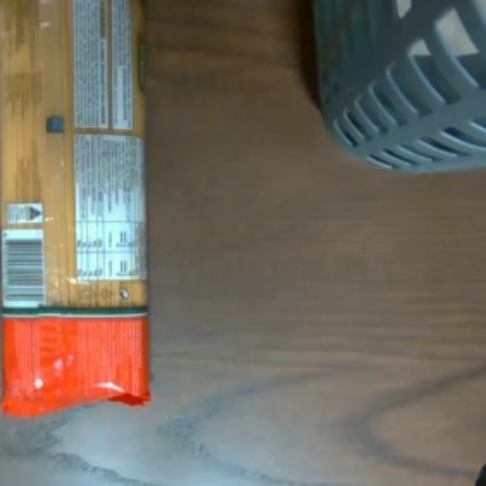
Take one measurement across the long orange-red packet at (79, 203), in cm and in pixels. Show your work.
Physical span: about 8.0 cm
Opposite edges: (1, 205), (144, 203)
Apparent span = sqrt((144 - 1)^2 + (205 - 203)^2) = 143 px
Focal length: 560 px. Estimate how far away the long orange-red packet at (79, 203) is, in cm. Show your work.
Distance from the camera = focal length * physical span / apparent span = 560 * 8.0 / 143 = 31.3 cm
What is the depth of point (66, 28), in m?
0.298
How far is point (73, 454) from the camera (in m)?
0.350
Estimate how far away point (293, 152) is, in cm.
34.3
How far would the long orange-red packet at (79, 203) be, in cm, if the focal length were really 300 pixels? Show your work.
Distance from the camera = focal length * physical span / apparent span = 300 * 8.0 / 143 = 16.8 cm
